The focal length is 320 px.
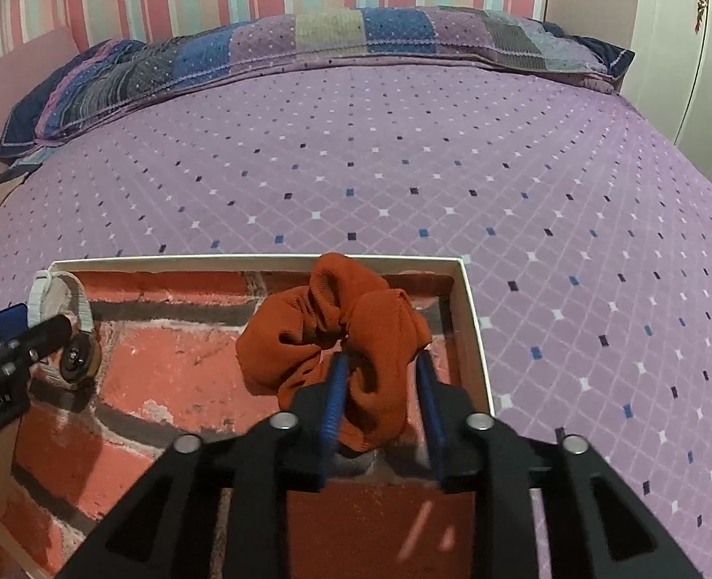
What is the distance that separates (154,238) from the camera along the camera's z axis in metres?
0.242

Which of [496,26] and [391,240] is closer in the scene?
[391,240]

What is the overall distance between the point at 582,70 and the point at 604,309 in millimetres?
886

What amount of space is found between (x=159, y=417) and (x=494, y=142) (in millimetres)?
408

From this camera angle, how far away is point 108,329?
18.3cm

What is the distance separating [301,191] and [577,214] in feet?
0.830

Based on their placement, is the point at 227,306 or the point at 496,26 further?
the point at 496,26

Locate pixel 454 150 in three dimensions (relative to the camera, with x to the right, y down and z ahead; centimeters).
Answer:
(10.4, -14.9, 30.8)

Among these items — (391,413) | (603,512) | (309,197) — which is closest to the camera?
(603,512)

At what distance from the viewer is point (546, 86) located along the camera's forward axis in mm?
541

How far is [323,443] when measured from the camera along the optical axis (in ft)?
0.241

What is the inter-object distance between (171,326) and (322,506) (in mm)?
143

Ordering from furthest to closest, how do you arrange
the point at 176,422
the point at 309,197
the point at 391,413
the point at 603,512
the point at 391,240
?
the point at 309,197 > the point at 391,240 > the point at 176,422 > the point at 391,413 > the point at 603,512

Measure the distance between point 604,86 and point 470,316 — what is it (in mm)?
1021

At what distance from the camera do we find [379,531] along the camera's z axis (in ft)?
0.372

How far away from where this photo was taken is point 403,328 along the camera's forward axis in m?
0.115

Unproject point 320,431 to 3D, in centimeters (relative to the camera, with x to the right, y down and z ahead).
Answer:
(-0.9, 3.7, 7.7)

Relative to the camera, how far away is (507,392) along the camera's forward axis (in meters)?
0.152

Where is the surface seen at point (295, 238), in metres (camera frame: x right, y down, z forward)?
(-0.045, -0.037, 0.230)

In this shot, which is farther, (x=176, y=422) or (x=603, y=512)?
(x=176, y=422)

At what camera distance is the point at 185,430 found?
0.471 feet

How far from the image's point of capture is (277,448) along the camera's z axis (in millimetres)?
69

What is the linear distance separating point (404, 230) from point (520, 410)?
14.7cm
